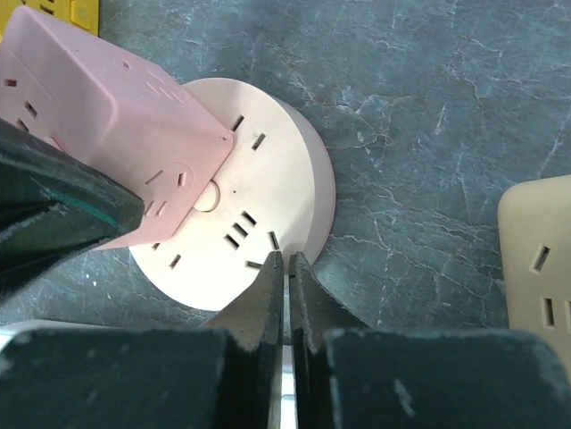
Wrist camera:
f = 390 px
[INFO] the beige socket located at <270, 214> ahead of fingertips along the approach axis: 1.4 cm
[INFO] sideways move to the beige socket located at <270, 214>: 0.6 cm left
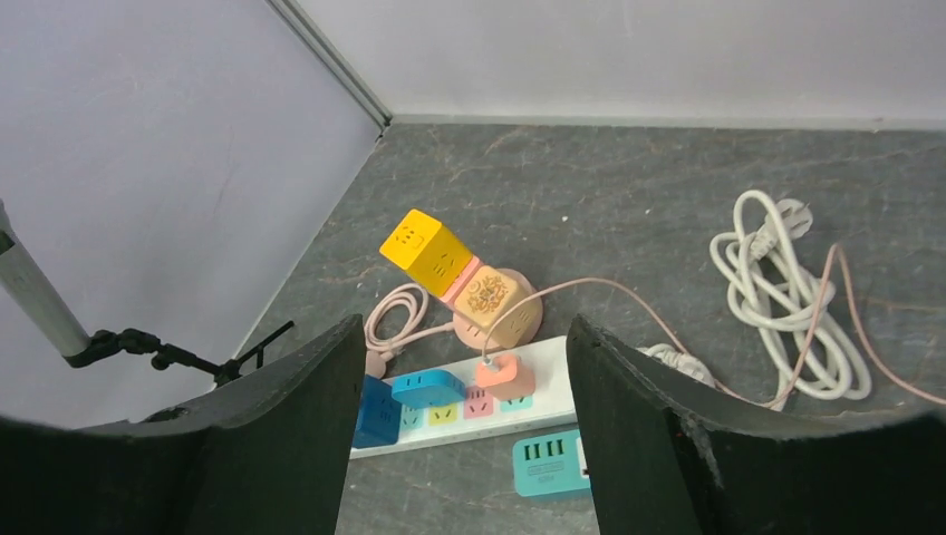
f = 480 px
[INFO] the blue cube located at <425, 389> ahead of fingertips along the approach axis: 12.0 cm
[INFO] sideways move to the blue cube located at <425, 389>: 4.2 cm left
